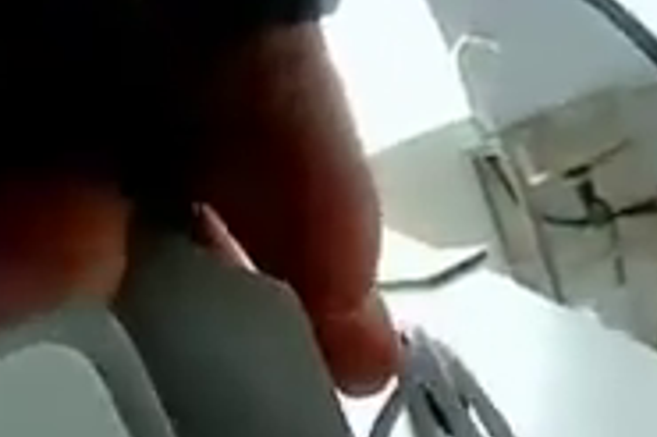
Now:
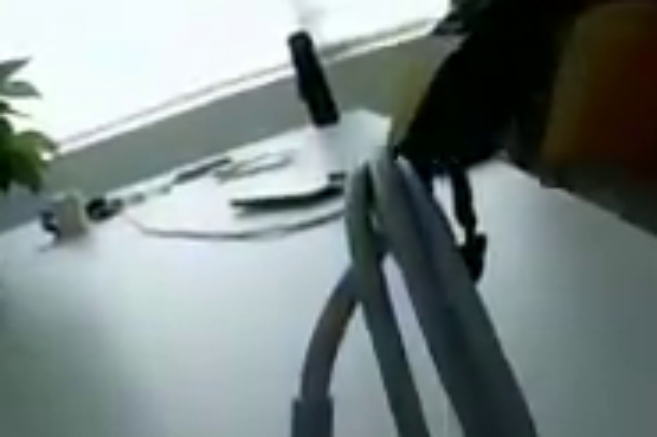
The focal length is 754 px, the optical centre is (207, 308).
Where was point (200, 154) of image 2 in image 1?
hidden
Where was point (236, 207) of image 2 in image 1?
hidden
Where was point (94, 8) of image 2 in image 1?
hidden
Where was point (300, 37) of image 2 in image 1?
hidden
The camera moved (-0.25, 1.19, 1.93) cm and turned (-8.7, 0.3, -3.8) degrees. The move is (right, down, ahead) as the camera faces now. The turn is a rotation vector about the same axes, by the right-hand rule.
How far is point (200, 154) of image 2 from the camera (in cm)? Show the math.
Same point in image 1: hidden, so can't triangulate
Depth ≈ 225.2 cm
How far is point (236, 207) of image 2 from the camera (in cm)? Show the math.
Same point in image 1: hidden, so can't triangulate
Depth ≈ 86.2 cm
